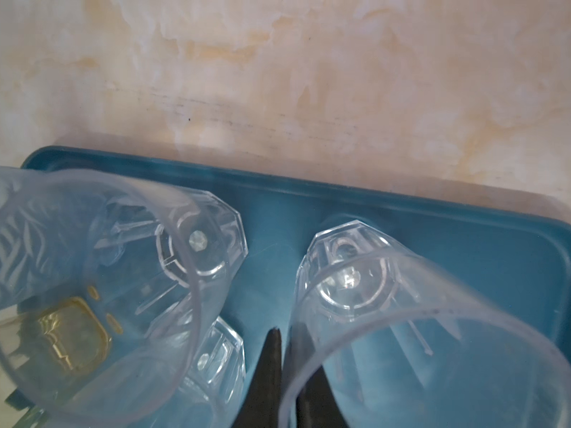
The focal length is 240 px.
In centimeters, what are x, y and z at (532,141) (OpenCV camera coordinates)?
(14.6, -4.0, 13.8)

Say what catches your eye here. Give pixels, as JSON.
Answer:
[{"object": "clear tumbler", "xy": [418, 334]}]

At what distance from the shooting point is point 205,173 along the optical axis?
6.40 inches

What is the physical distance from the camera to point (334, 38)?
0.479 ft

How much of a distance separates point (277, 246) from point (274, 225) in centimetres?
1.4

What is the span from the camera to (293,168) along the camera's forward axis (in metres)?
0.160

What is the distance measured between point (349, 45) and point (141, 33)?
14.2 cm

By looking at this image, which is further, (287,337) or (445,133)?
(287,337)

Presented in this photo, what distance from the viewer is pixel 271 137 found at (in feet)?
0.524

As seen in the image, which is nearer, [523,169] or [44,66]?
[523,169]

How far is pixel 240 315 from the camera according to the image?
0.175m

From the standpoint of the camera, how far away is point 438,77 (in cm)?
14.1

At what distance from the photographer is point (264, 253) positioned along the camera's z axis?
16.6 cm

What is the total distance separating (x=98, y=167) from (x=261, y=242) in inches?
5.10

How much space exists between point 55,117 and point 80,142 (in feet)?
0.087

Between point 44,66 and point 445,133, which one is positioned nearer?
point 445,133

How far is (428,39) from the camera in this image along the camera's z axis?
5.46 inches

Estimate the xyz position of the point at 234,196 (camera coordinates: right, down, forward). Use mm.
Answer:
(-34, -11, 164)
